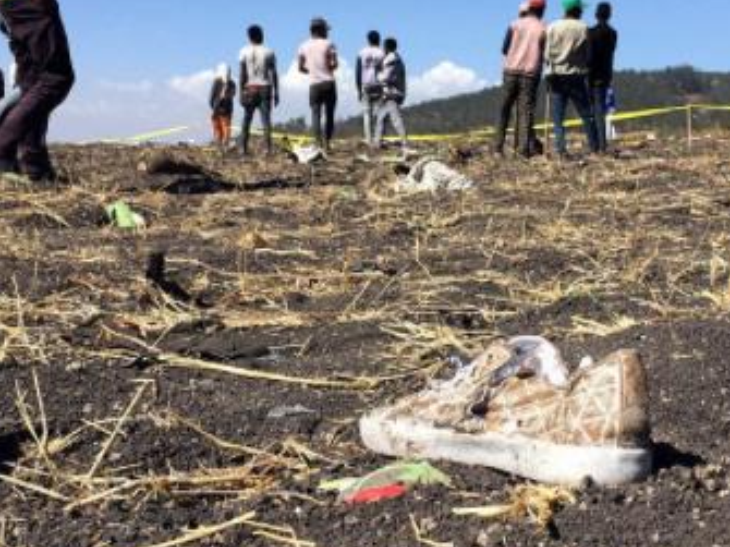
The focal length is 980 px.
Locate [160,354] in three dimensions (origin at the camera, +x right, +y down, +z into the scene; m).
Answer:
(-0.62, 0.25, 3.07)

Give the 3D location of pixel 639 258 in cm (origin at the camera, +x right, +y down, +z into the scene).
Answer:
(125, -7, 438)

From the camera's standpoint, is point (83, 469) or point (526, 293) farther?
point (526, 293)

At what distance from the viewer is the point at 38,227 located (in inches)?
211

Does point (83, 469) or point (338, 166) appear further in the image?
point (338, 166)

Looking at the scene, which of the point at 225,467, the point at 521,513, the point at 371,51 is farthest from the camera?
the point at 371,51

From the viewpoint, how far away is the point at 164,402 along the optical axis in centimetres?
270

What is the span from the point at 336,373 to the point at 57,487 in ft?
2.97

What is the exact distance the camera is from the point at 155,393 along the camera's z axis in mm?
2758

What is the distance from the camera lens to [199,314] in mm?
3551

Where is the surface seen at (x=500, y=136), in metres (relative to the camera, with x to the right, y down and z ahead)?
(1.53, -1.56, 11.00)

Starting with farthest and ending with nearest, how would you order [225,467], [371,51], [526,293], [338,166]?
[371,51] > [338,166] > [526,293] > [225,467]

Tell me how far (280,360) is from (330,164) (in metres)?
7.34

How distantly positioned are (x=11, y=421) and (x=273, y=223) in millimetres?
3151

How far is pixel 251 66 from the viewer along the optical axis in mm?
12743

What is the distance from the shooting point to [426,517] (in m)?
1.95

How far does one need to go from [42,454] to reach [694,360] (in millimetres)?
1737

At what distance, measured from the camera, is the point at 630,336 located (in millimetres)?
3032

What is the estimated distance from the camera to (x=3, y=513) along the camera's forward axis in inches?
83.7

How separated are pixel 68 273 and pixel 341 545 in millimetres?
2612

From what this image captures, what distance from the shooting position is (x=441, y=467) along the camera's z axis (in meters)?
2.16

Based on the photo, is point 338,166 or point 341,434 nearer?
point 341,434

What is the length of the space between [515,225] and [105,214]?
2305mm
